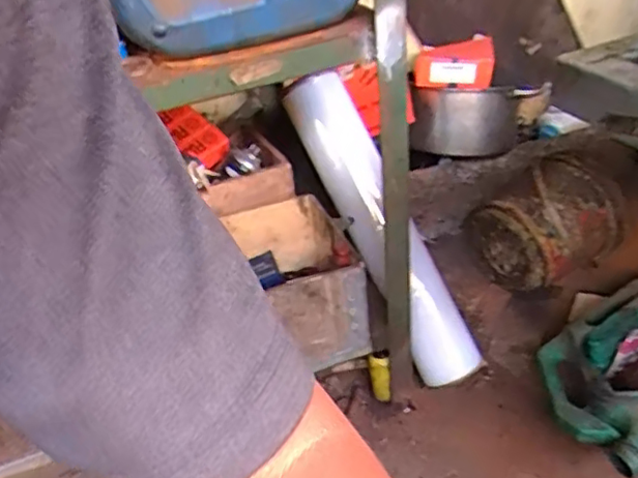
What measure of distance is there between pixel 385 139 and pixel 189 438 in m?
0.596

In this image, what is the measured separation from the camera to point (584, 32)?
1.346 m

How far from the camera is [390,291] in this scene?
937mm

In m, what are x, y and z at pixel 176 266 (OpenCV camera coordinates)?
(-0.049, 0.009, 0.222)

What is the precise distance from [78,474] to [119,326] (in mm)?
870

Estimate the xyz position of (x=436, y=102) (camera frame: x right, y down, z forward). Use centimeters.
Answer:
(19.9, -23.0, 109.9)

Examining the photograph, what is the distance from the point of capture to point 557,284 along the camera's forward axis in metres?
1.146

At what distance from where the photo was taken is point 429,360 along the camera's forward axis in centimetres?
99.8

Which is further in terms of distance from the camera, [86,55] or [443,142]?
[443,142]

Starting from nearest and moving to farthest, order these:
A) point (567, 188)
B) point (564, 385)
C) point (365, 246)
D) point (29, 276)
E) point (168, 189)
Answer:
point (29, 276) < point (168, 189) < point (564, 385) < point (365, 246) < point (567, 188)

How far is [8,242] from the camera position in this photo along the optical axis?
200 mm

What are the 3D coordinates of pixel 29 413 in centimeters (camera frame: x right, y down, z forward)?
(-10.0, 6.0, 22.4)

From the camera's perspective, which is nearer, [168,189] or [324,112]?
[168,189]

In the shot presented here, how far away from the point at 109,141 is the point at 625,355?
94.3 centimetres

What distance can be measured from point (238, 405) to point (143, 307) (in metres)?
0.046

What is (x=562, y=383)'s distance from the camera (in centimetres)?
89.9

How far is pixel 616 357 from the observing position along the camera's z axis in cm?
96.7

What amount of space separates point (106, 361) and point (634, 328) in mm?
979

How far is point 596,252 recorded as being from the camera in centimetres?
113.6

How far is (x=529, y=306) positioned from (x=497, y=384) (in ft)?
0.522

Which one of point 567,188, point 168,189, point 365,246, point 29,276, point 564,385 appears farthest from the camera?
point 567,188

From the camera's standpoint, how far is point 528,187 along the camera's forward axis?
42.64 inches

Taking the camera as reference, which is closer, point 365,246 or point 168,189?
point 168,189
